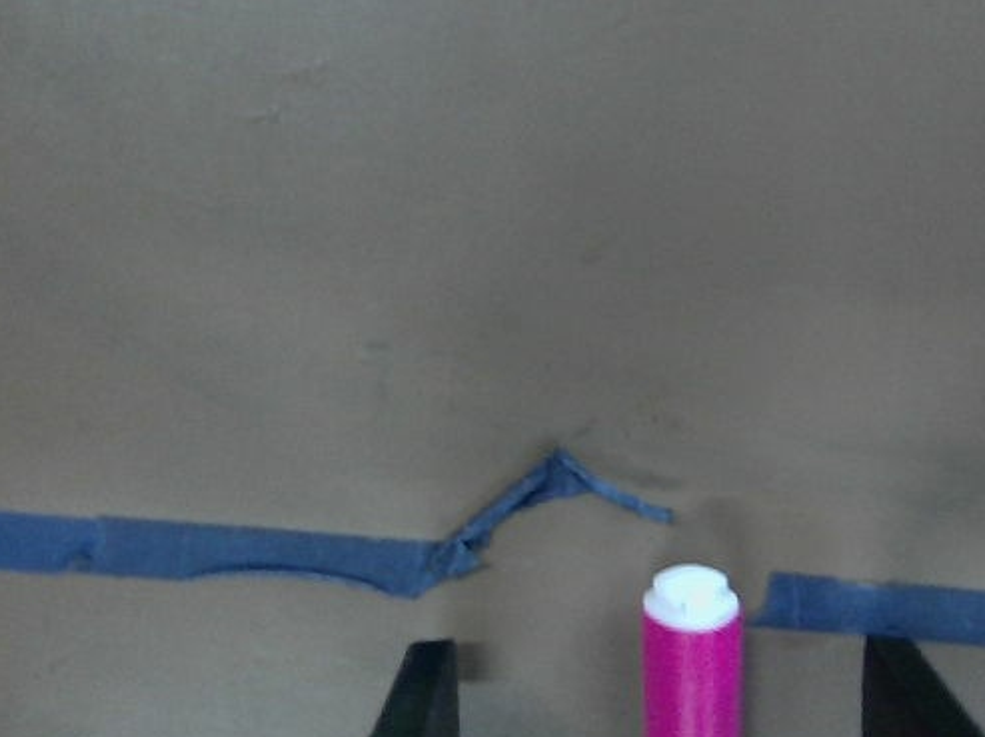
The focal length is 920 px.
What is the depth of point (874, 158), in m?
0.147
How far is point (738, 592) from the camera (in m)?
0.156
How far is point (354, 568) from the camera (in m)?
0.152
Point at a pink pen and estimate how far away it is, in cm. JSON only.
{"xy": [690, 606], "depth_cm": 14.3}
